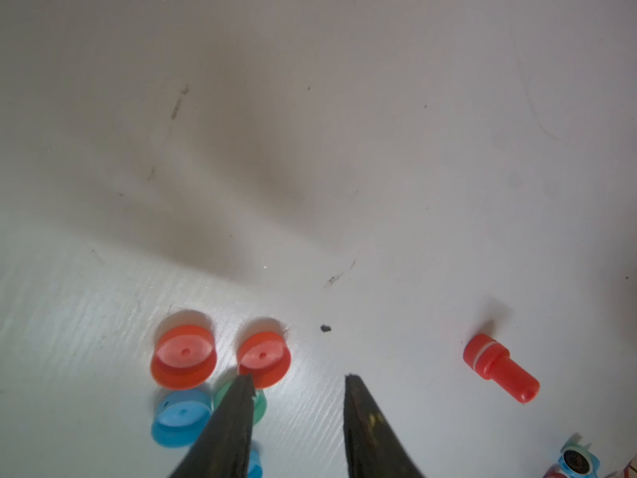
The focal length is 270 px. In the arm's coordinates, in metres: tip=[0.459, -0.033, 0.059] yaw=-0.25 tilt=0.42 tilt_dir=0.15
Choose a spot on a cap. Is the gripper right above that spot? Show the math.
Cap: at (184, 361)
Spot straight below the gripper: (267, 323)
Offset right in the picture: about -0.039 m
Offset up in the picture: about -0.009 m
Picture right, in the arm's axes = (cos(yaw), sin(yaw)) = (cos(-0.25), sin(-0.25)) = (0.969, -0.247)
Picture up, in the arm's axes = (-sin(yaw), cos(yaw)) = (0.247, 0.969)
Move = offset right * picture right + offset up * picture up = -0.039 * (0.969, -0.247) + (-0.009) * (0.247, 0.969) = (-0.040, 0.001) m
Goal = tip + move = (0.459, -0.033) + (-0.040, 0.001) = (0.419, -0.032) m
Length of the move = sqrt((-0.040)^2 + 0.001^2) = 0.040 m
Lined up (within 0.02 m)? 0.040 >= 0.02, so no
